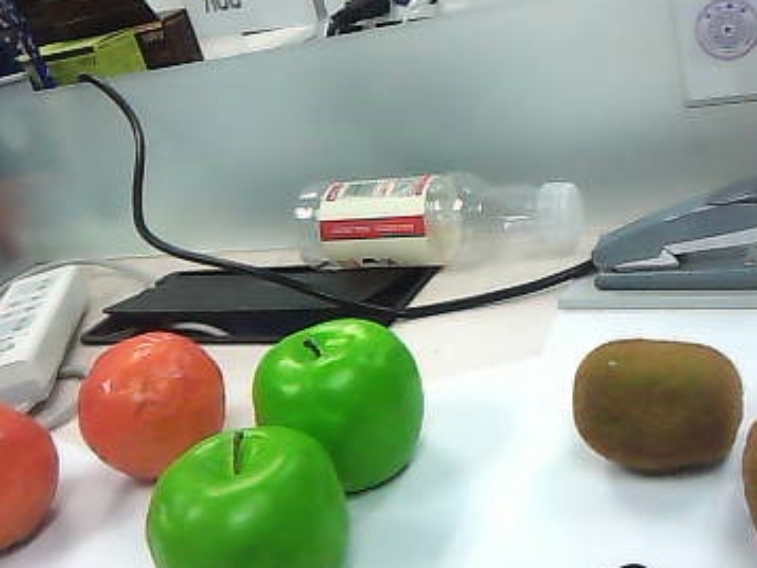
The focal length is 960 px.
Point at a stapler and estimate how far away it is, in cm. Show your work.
Position in the image: (728, 240)
Opposite edges: (716, 191), (719, 288)
Span in the image = sqrt((719 - 716)^2 + (288 - 191)^2) = 97 px
Actual span ≈ 5.4 cm
Distance = focal length * actual span / span in the image = 960 * 5.4 / 97 = 53.4 cm
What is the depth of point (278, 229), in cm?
78.8
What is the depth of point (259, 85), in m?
0.726
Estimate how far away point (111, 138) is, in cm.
81.8
